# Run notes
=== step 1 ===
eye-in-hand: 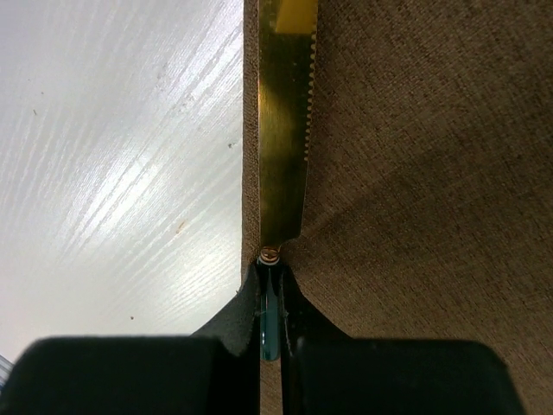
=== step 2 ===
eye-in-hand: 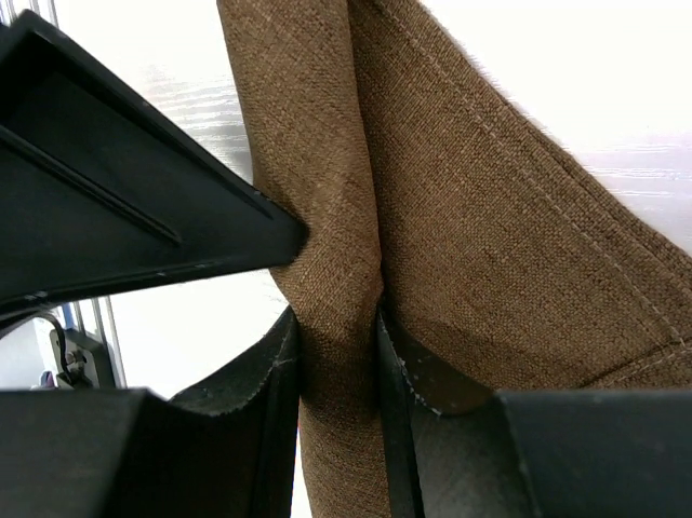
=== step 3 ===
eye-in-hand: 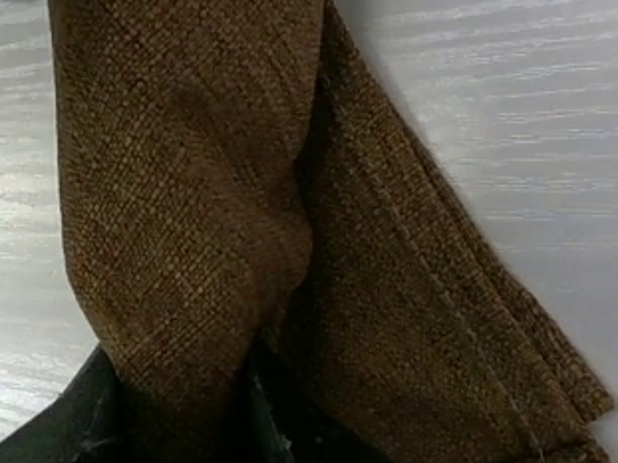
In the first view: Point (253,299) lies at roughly 9.2 centimeters from the camera.
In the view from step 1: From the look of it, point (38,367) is 3.2 centimeters from the camera.
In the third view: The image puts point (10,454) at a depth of 9.1 centimeters.
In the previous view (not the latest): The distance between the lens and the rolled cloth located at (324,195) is 11.6 centimeters.
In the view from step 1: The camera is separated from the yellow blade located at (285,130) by 11.1 centimeters.
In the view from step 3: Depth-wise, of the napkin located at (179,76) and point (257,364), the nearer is the napkin located at (179,76).
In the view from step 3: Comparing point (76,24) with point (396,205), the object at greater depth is point (396,205).
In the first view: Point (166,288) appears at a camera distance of 20.0 centimeters.
